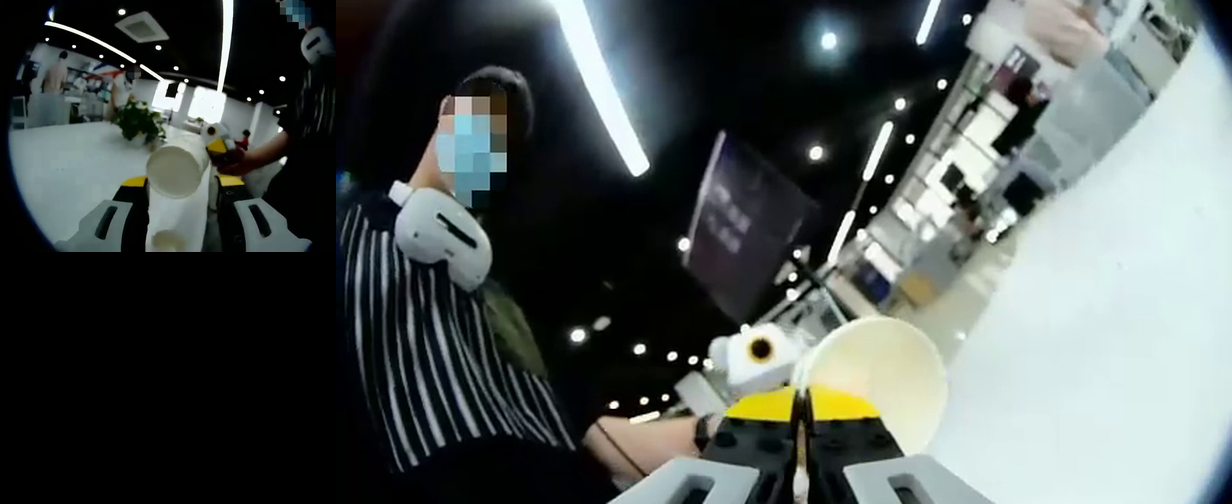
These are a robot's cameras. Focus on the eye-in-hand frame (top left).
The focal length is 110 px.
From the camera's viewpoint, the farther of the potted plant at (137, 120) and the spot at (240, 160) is the potted plant at (137, 120).
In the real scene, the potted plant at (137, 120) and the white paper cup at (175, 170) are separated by 2.0 feet, point to point.
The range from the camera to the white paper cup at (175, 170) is 0.3 feet.
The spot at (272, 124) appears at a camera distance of 12.0 feet.
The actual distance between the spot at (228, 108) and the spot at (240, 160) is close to 16.5 feet.
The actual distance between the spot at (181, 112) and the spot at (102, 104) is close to 11.6 feet.
